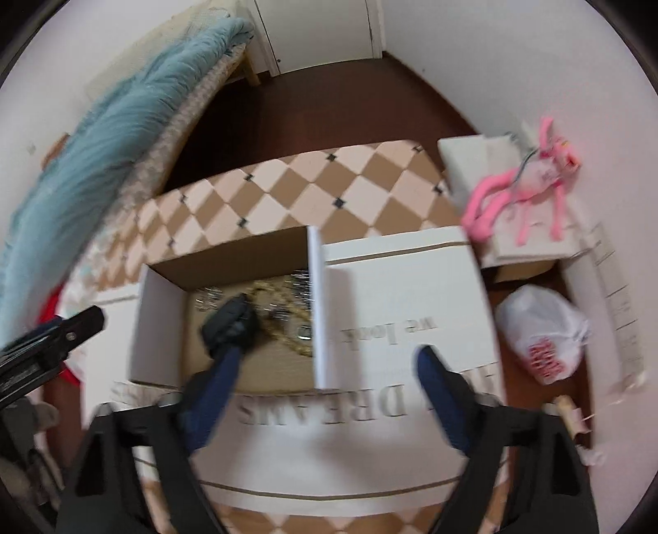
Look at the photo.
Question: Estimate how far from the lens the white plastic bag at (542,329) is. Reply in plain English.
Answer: Relative to the camera, the white plastic bag at (542,329) sits at a depth of 42.8 cm.

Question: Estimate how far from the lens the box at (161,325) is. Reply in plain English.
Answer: Relative to the camera, the box at (161,325) sits at a depth of 21.6 cm.

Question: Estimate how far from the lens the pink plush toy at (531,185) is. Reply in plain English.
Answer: Relative to the camera, the pink plush toy at (531,185) sits at a depth of 46.4 cm.

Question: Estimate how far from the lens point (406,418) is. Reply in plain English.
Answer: Relative to the camera, point (406,418) sits at a depth of 18.1 cm.

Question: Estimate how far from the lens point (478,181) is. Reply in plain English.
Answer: Relative to the camera, point (478,181) sits at a depth of 55.1 cm.

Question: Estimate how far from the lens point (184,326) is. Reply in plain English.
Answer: Relative to the camera, point (184,326) sits at a depth of 25.0 cm.

